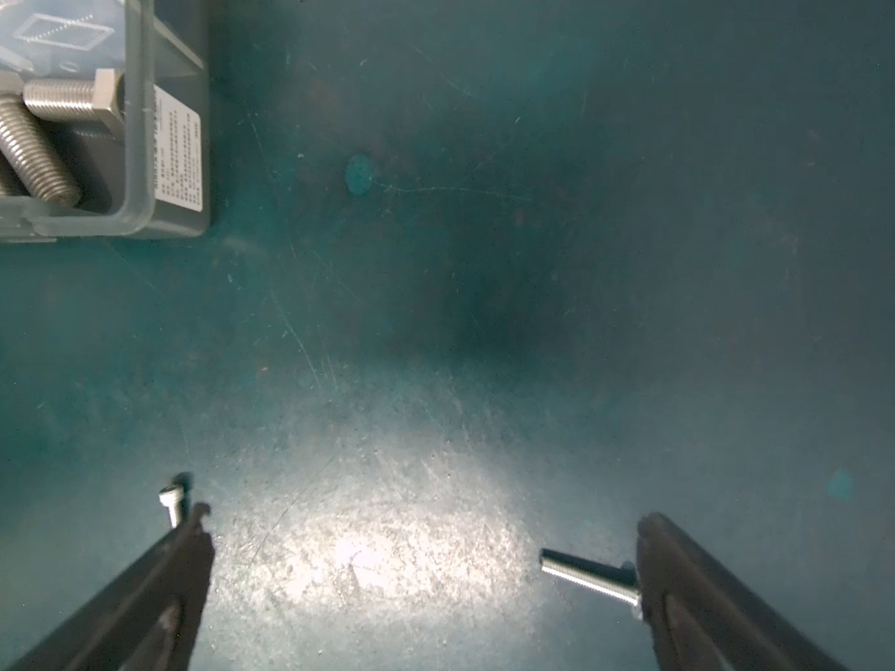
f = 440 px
**Question:** If the camera swivels sideways, in which direction, left or right, does the white label at (x=179, y=152) get centred before it is lost?
**Answer:** left

**Question:** Poking the white label at (x=179, y=152) so it moves away from the image's vertical centre line: right or left side?
**Answer:** right

